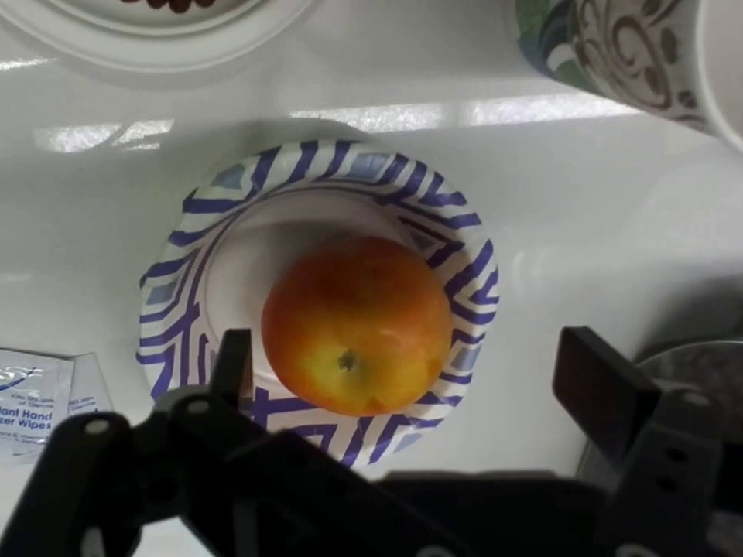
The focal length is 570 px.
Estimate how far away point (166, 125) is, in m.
0.221
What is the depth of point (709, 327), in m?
0.304
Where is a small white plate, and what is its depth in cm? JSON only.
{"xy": [163, 293], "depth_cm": 20.4}
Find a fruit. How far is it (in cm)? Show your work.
Location: (357, 326)
Edge pixels: (261, 327), (450, 327)
Apparent size = 450 - 261 = 189 px
Physical size ≈ 7.3 cm
Distance = focal length · physical size / apparent size = 570 · 7.3 / 189 = 22.0 cm
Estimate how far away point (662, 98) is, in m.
0.149
